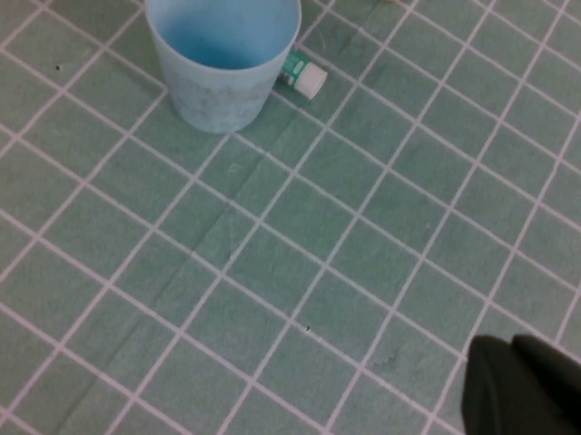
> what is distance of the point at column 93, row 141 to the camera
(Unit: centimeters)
34.7 centimeters
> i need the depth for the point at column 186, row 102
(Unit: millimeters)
317 millimeters
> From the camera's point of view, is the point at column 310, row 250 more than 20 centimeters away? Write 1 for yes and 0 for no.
1
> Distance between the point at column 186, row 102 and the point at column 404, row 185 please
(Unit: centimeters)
15.7 centimeters
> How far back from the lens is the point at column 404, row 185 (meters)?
0.376 meters
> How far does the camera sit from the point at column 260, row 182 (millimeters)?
358 millimeters
